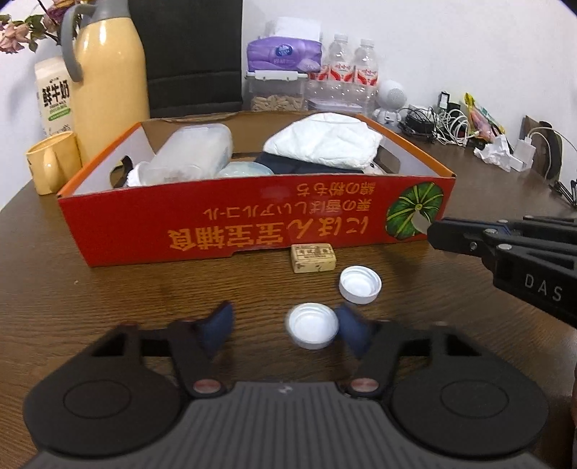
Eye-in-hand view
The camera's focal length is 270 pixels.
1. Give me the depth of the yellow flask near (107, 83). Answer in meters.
0.279
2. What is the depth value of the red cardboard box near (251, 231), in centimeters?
19.4
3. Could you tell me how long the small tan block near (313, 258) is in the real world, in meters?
0.034
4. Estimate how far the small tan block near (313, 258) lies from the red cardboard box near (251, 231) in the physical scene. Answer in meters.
0.049
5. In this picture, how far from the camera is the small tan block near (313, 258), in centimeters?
19.8
